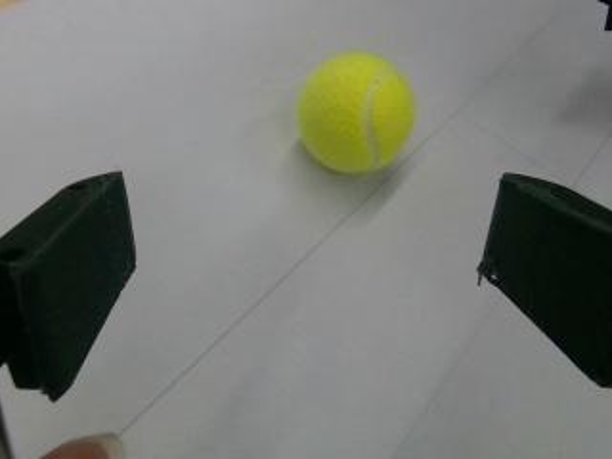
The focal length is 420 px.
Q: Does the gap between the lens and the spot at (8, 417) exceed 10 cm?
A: yes
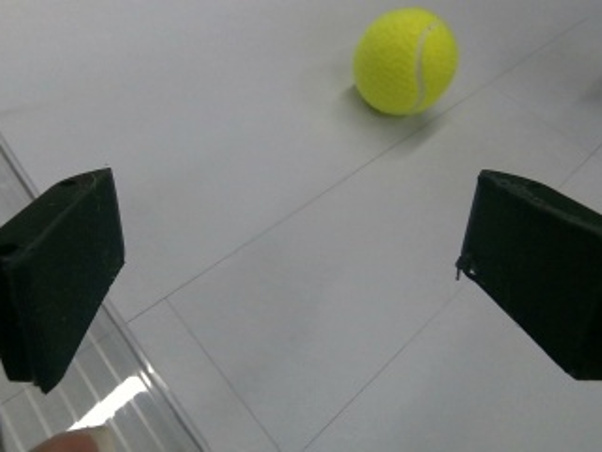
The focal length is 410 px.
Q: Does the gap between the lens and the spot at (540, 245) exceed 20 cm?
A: no
